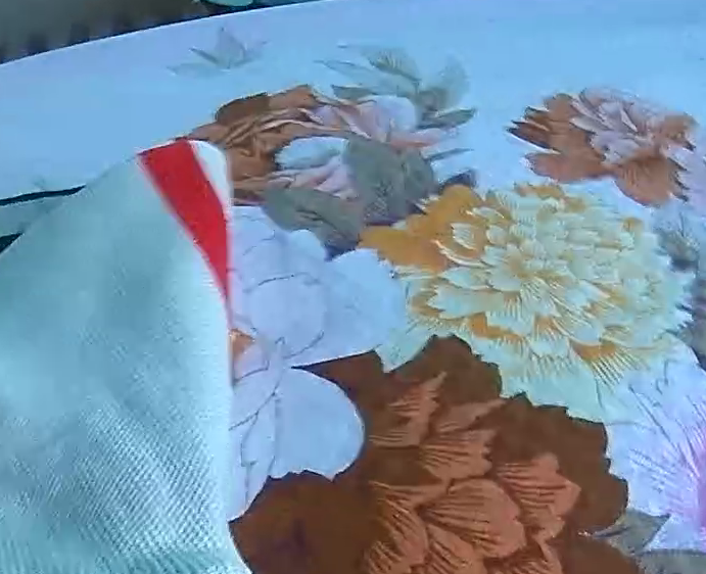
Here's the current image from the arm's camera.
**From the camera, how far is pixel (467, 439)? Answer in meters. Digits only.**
0.198

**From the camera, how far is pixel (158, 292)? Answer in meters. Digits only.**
0.220

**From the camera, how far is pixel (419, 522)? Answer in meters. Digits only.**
0.176

